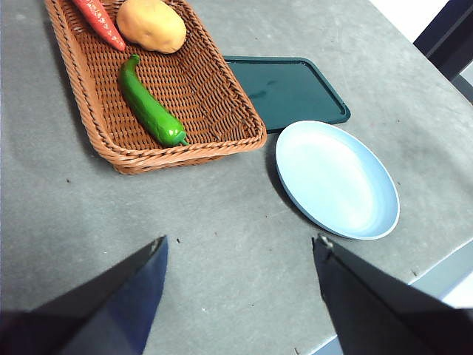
- What is the two-direction offset between the gripper axis and the round orange-yellow fruit @ (151, 24)? Measure in centimetres.
= left: 11.7 and up: 10.5
- What's the move from fingertips to the wicker basket @ (159, 78), per gripper axis? Measure in centimetres.
= left: 11.2, up: 3.9 and forward: 35.9
- Follow the gripper's pointing line: does it get within 5 cm of the pepper @ (149, 103)?
= no
- how much further forward from the jaw tips to the pepper @ (149, 103)
Measure in centimetres. Leave out the unit.
= 26.7
- How far is it, along the gripper's heading, from the fingertips to the carrot @ (100, 22)? Measure in centimetres. Leave out the unit.
= 35.1
- The carrot @ (100, 22) on the left side of the tool?
= yes
